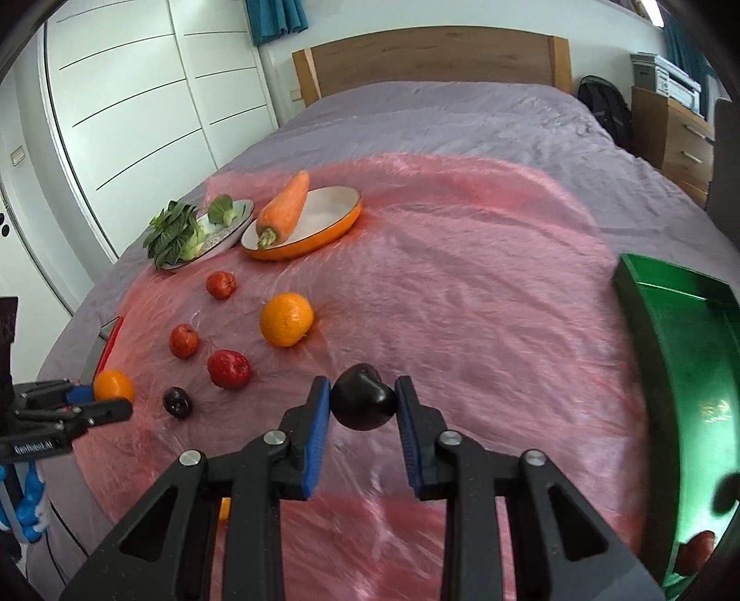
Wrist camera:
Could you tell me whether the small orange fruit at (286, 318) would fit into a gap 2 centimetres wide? no
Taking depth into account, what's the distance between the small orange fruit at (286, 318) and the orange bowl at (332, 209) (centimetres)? 21.8
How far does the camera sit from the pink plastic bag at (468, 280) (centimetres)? 21.5
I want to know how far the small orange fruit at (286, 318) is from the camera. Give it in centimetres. 20.7
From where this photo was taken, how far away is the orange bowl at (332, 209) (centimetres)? 37.1
